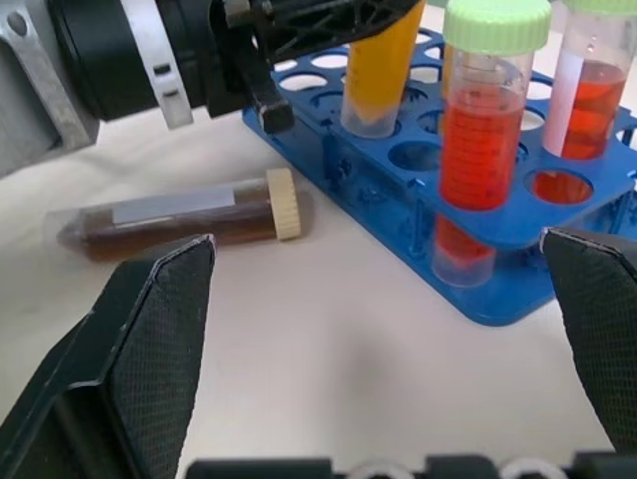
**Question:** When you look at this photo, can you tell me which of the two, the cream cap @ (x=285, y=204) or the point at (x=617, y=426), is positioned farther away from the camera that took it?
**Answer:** the cream cap @ (x=285, y=204)

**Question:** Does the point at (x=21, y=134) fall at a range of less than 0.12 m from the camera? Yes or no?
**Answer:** no

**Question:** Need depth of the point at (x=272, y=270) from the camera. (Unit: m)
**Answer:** approx. 0.257 m

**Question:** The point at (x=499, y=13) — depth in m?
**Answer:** approx. 0.171 m

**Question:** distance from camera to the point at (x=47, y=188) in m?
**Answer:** approx. 0.326 m

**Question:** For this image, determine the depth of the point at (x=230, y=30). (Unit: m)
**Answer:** approx. 0.186 m

